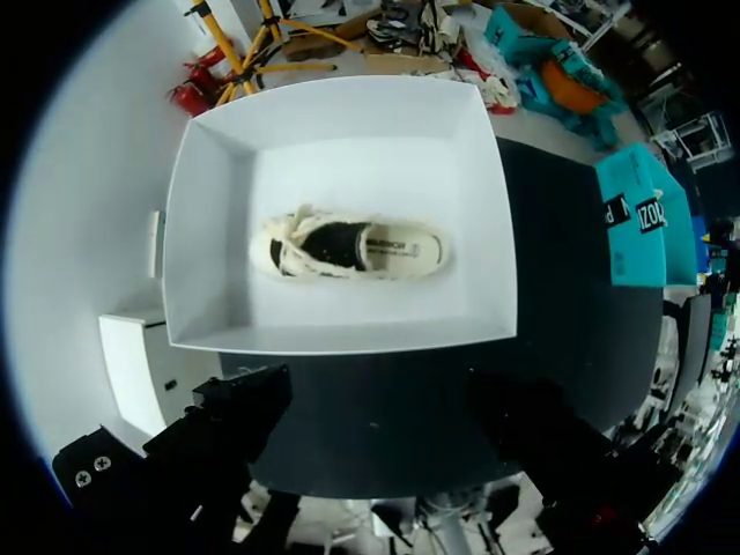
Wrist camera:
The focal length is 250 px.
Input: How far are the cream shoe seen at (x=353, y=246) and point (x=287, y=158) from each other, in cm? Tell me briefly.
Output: Around 20.9 cm, point to point.
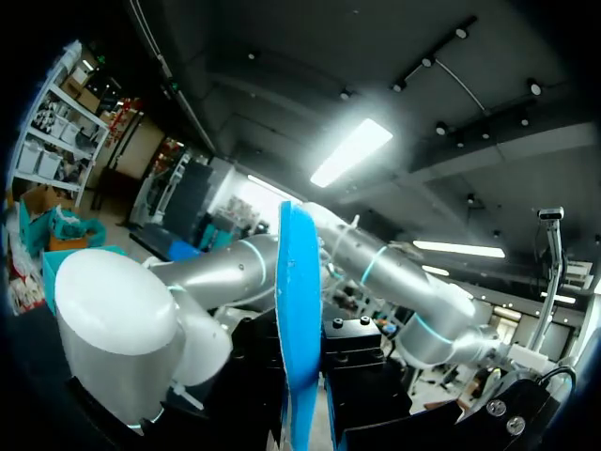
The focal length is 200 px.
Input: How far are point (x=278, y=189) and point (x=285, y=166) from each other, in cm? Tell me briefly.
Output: Around 54.0 cm, point to point.
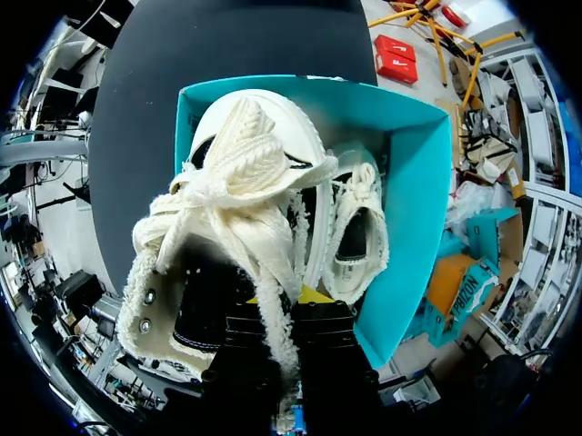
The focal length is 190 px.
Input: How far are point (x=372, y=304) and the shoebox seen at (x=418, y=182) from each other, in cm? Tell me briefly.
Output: Around 23.4 cm, point to point.
